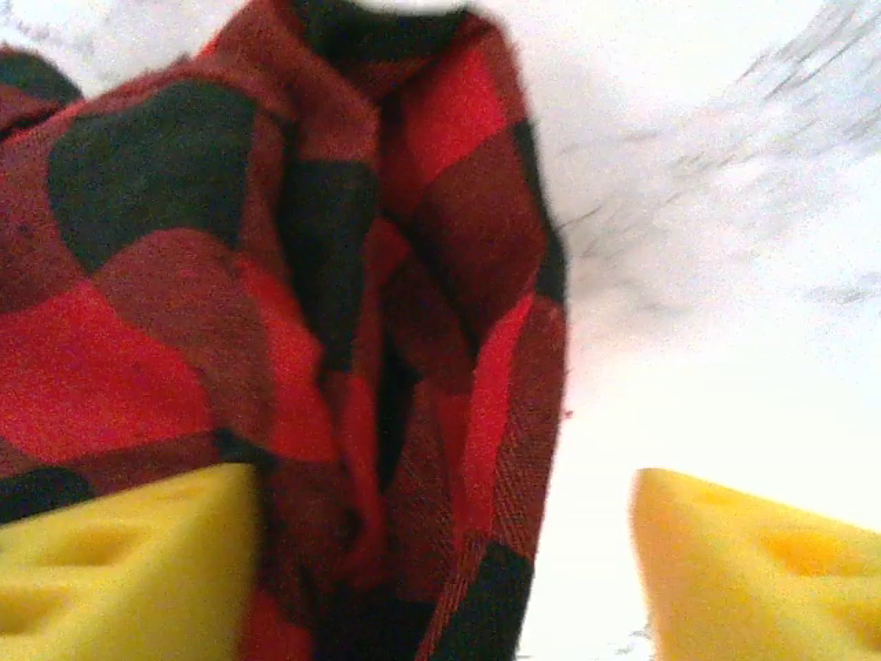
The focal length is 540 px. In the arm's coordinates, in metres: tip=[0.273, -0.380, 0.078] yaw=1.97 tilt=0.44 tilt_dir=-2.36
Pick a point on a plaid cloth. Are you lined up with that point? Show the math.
Plaid cloth: at (282, 260)
Where the gripper would land: (483, 406)
Gap right in the image ≈ -0.028 m
Gap up in the image ≈ 0.041 m
Image right, in the arm's axes = (cos(yaw), sin(yaw)) = (cos(1.97), sin(1.97)) = (-0.389, 0.921)
Image up, in the arm's axes = (-sin(yaw), cos(yaw)) = (-0.921, -0.389)
Move = gap right × image right + gap up × image up = -0.028 × (-0.389, 0.921) + 0.041 × (-0.921, -0.389) = (-0.027, -0.042) m
Goal = tip + move = (0.273, -0.380) + (-0.027, -0.042) = (0.246, -0.422) m
Length of the move = √((-0.027)² + (-0.042)²) = 0.050 m
Lined up (within 0.02 m)? 0.050 ≥ 0.02, so no
